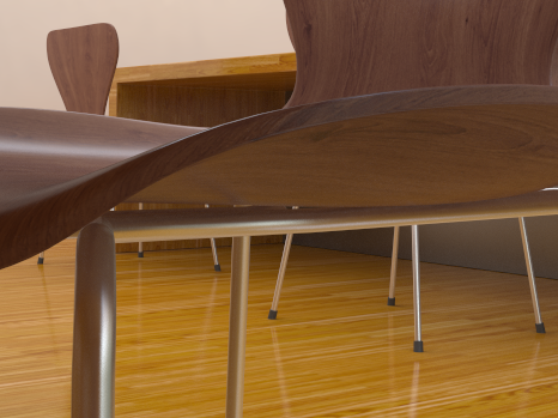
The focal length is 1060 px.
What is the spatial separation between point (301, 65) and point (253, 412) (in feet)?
3.01

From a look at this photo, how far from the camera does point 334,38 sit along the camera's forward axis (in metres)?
0.63

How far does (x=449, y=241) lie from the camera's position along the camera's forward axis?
334 cm

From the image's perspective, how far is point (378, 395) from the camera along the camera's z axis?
5.28ft

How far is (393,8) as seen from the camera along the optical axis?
596 mm

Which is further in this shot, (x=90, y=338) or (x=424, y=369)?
(x=424, y=369)

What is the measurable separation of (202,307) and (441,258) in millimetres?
1183

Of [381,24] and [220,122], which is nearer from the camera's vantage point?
[381,24]

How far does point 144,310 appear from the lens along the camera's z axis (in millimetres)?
2325

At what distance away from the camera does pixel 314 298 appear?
2.57 metres

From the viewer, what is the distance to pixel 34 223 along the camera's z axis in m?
0.29

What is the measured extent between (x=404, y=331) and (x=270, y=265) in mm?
1110

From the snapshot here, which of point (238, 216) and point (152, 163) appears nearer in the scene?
point (152, 163)

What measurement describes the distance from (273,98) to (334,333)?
73.6 inches

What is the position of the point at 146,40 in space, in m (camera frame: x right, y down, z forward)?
(-0.52, -0.67, 4.18)

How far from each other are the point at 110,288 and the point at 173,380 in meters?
1.39

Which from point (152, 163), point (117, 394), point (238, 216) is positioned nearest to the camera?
point (152, 163)

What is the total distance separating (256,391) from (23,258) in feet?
4.40

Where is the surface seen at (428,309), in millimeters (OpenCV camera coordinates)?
(336, 228, 2453)

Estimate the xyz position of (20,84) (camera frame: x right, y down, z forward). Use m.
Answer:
(-0.95, -0.46, 3.83)

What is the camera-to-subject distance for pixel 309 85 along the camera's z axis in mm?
639

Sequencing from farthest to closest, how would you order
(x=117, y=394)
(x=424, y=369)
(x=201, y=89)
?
(x=201, y=89)
(x=424, y=369)
(x=117, y=394)

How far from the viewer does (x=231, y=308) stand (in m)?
0.72
